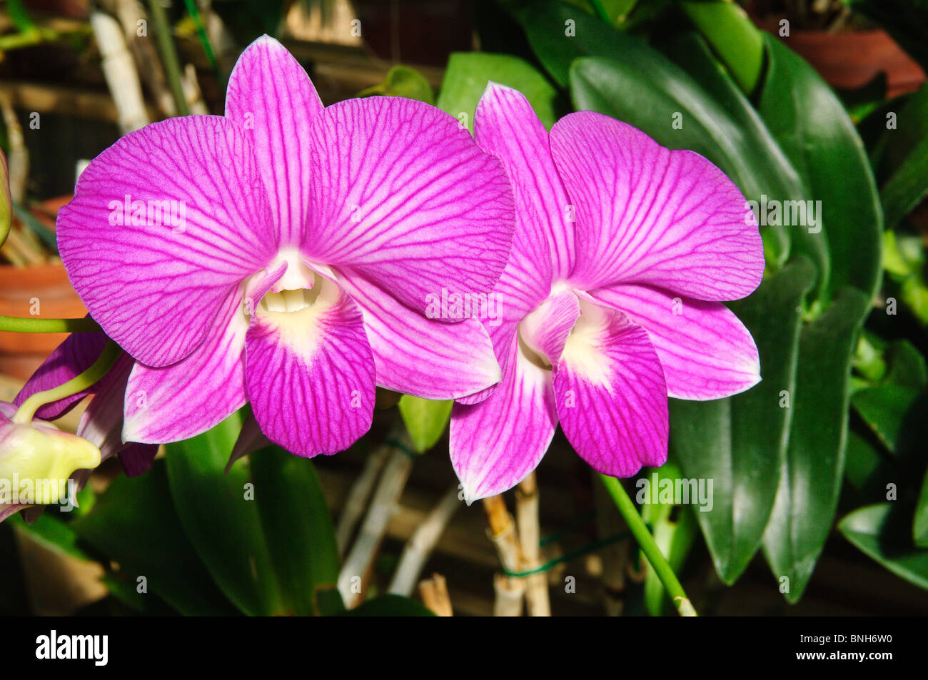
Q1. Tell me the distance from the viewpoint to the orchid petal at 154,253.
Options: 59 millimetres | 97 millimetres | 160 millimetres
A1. 160 millimetres

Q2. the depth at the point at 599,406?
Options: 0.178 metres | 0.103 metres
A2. 0.178 metres

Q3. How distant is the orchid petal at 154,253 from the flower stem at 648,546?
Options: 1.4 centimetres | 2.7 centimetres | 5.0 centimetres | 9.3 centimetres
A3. 9.3 centimetres

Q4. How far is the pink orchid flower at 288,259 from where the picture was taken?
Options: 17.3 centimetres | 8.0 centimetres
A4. 17.3 centimetres

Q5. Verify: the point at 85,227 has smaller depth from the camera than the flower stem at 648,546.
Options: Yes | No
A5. Yes

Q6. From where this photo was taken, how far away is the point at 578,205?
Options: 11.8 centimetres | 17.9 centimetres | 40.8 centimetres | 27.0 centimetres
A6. 17.9 centimetres

